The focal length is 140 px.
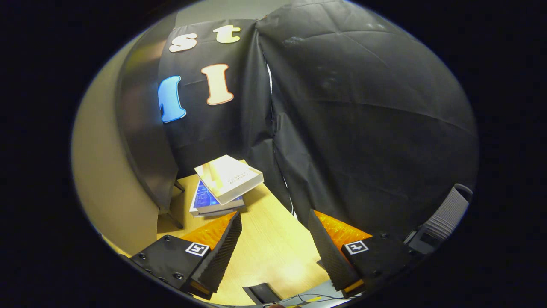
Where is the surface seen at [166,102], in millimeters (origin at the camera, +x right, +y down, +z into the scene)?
(-536, -306, 459)

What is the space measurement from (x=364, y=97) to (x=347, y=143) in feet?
0.747

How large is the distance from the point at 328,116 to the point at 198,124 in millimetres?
665

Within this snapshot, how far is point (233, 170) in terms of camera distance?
0.466m

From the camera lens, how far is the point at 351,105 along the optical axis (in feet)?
1.377

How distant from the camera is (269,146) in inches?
34.34

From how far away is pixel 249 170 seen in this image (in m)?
0.453

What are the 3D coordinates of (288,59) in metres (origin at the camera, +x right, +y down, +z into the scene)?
(0.080, -0.600, 0.549)

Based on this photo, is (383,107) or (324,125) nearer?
(383,107)

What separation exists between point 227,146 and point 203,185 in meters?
0.397

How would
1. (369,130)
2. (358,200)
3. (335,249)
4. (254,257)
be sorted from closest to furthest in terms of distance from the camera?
(335,249) → (254,257) → (369,130) → (358,200)

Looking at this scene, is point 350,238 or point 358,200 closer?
point 350,238

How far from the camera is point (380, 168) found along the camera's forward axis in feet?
1.317

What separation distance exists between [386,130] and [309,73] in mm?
439

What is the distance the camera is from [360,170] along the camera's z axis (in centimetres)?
48.8

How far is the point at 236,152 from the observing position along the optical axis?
85.3cm

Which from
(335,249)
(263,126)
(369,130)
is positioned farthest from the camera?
(263,126)

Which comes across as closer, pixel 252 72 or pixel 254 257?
pixel 254 257

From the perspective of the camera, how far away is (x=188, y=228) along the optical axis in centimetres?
32.1

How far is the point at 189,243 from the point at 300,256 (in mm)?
301

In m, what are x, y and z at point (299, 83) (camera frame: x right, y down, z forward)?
(0.132, -0.423, 0.587)

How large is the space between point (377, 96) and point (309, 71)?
1.128 feet

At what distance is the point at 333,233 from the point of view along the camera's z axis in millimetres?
87
